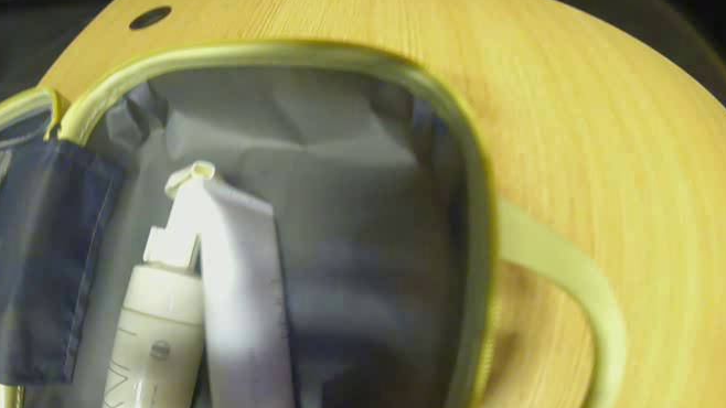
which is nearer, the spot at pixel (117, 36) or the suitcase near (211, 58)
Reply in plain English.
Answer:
The suitcase near (211, 58).
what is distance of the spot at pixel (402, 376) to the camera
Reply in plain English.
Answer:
Roughly 0.168 m from the viewpoint.
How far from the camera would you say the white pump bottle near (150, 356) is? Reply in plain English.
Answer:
It's roughly 0.128 m from the lens.
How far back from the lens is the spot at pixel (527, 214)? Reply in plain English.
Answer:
It's 0.226 m away.
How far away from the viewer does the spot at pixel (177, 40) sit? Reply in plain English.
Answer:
About 0.301 m from the camera.
